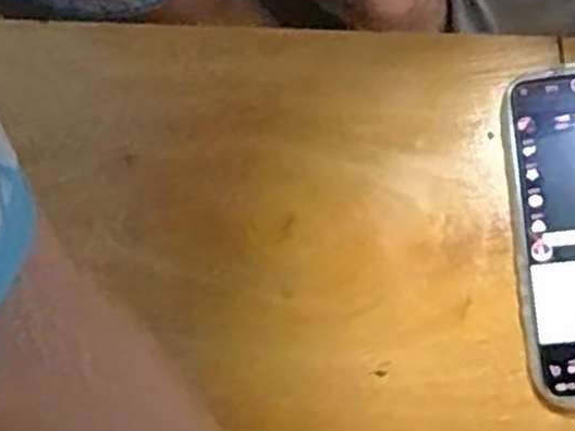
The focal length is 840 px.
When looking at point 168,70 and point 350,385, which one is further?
point 168,70

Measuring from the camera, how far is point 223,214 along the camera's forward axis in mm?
464

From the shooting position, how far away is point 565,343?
39.7cm

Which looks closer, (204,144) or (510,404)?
(510,404)

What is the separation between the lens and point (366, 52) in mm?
459

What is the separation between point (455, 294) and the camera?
1.393 feet

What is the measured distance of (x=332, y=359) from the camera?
43.5 centimetres

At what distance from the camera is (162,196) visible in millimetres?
468

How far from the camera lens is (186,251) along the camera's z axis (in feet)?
1.508

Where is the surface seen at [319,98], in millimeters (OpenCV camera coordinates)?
(19, -65, 463)

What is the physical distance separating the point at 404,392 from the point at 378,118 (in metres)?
0.144

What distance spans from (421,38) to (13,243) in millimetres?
258

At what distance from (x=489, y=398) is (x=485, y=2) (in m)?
0.585

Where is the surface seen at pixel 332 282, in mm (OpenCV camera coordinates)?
(25, 34, 444)

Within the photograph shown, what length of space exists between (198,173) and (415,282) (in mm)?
133

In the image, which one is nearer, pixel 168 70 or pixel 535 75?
pixel 535 75

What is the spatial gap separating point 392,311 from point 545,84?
0.142m

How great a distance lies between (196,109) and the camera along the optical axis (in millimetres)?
476

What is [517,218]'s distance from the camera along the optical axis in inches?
16.52

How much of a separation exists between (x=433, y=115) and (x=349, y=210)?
6.8 cm

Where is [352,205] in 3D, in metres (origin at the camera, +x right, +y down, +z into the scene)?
(0.036, -0.006, 0.449)
